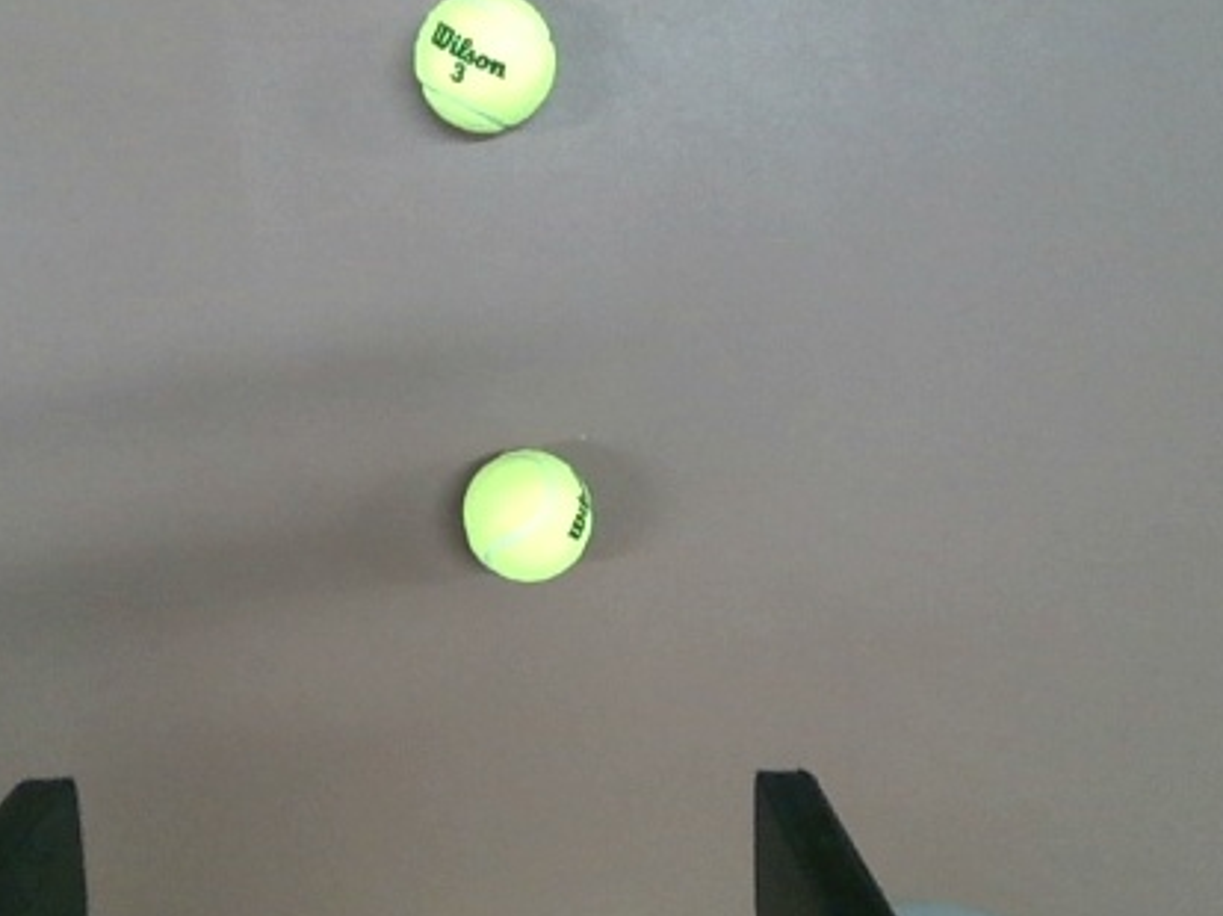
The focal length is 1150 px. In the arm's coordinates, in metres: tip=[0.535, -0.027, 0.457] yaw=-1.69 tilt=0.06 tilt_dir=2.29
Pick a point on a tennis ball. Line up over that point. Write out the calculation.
Tennis ball: pixel (482, 45)
Spot straight below the gripper: (497, 352)
Gap right in the image ≈ -0.004 m
Gap up in the image ≈ 0.154 m
Image right, in the arm's axes = (cos(yaw), sin(yaw)) = (cos(-1.69), sin(-1.69)) = (-0.119, -0.993)
Image up, in the arm's axes = (-sin(yaw), cos(yaw)) = (0.993, -0.119)
Move = gap right * image right + gap up * image up = -0.004 * (-0.119, -0.993) + 0.154 * (0.993, -0.119) = (0.153, -0.014) m
Goal = tip + move = (0.535, -0.027) + (0.153, -0.014) = (0.688, -0.041) m
Length of the move = sqrt(0.153^2 + (-0.014)^2) = 0.154 m
Lined up already (within 0.02 m)? 0.154 >= 0.02, so no
